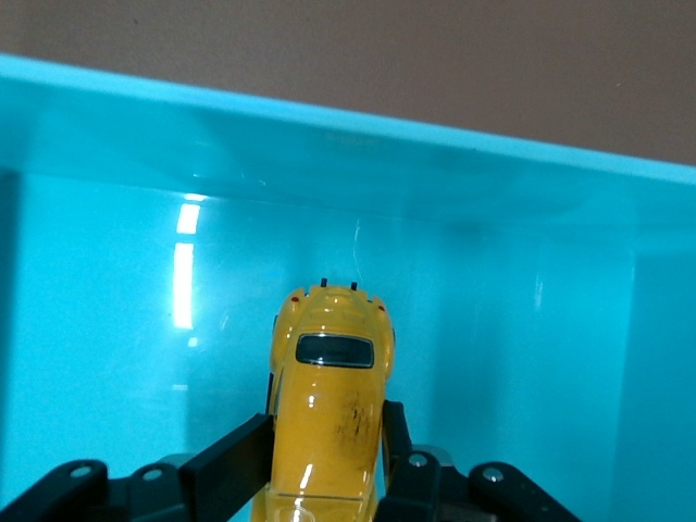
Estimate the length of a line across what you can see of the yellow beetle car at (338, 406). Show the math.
Real span ≈ 4.1 cm
Opposite edges: (269, 398), (380, 411)
Span in the image = √((380 - 269)² + (411 - 398)²) = 112 px
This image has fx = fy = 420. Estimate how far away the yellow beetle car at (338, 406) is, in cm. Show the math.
Distance from the camera = focal length · real span / span in the image = 420 · 4.1 / 112 = 15.4 cm
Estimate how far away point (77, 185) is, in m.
0.175
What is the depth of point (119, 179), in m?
0.170
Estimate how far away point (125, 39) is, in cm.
18.0
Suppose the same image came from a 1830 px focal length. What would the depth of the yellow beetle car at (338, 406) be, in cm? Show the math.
Distance from the camera = focal length · real span / span in the image = 1830 · 4.1 / 112 = 67.0 cm
